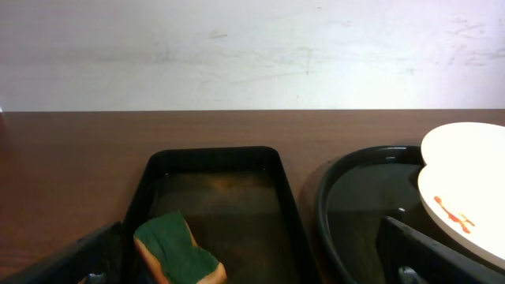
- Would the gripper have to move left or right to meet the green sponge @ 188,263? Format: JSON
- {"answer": "left"}
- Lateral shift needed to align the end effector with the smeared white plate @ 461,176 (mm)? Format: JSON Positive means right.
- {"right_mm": 301}
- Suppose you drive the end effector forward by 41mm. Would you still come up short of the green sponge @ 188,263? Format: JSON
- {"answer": true}
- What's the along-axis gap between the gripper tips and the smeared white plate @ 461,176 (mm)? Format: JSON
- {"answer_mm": 236}
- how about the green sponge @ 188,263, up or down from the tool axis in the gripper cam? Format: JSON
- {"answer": "down"}
